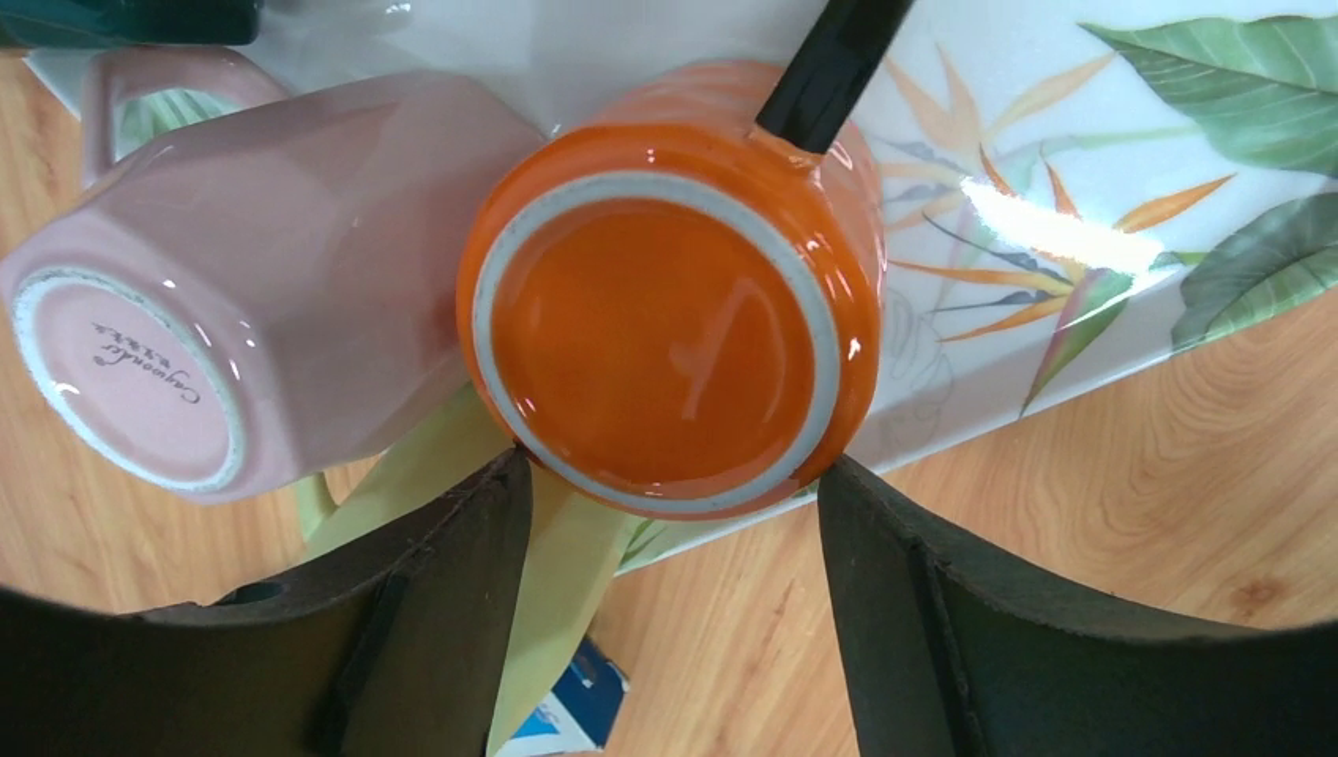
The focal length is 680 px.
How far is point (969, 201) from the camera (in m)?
0.18
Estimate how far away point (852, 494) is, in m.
0.12
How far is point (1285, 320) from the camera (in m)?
0.18
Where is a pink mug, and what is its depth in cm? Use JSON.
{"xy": [229, 300], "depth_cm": 11.3}
